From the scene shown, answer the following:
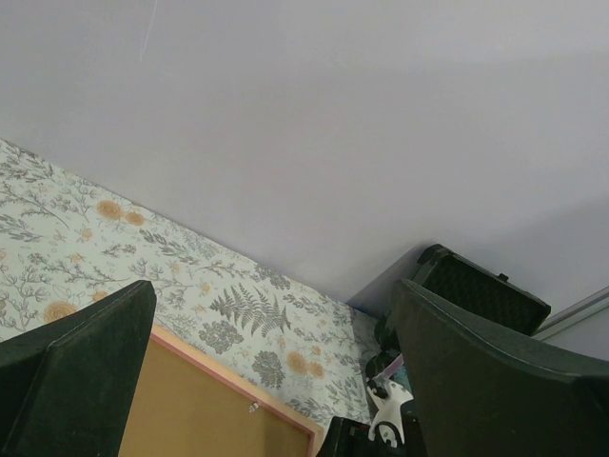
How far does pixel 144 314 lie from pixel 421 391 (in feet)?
0.297

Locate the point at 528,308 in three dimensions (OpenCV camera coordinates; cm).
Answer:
(43.9, 15.8, 82.3)

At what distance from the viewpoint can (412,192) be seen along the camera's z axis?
2.228 feet

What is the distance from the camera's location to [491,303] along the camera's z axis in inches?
30.95

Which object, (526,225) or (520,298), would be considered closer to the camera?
(526,225)

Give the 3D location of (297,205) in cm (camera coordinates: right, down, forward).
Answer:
(-1.3, -3.9, 68.7)

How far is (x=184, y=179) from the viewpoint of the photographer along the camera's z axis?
2.112 feet

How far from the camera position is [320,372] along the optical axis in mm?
685

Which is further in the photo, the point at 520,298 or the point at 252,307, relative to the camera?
the point at 520,298

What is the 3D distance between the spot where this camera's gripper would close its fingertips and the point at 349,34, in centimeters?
45.1

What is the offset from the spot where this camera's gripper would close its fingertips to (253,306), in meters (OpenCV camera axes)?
(-0.076, 0.111, 0.541)

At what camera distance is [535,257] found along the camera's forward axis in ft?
2.596

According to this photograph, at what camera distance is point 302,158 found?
0.628m

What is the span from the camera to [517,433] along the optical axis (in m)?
0.074

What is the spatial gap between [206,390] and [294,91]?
0.417m

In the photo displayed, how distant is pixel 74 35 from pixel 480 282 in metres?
0.741

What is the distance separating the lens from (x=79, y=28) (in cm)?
48.9

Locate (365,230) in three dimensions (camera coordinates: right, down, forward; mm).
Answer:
(107, 4, 730)

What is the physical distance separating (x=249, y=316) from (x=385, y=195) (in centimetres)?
29.9

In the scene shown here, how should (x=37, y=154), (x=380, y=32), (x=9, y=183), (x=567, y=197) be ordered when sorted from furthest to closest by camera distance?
(x=567, y=197)
(x=37, y=154)
(x=9, y=183)
(x=380, y=32)

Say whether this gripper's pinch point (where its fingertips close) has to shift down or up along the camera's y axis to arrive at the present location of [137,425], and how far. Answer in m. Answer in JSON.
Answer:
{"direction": "down", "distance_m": 0.195}

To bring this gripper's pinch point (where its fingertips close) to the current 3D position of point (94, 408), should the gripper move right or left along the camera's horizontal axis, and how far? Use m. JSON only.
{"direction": "left", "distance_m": 0.040}

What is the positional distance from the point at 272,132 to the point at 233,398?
37.7 centimetres

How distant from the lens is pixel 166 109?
0.565 meters

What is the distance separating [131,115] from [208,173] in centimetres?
13.9

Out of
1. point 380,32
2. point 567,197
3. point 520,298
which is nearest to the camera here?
point 380,32

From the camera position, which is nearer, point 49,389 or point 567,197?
point 49,389
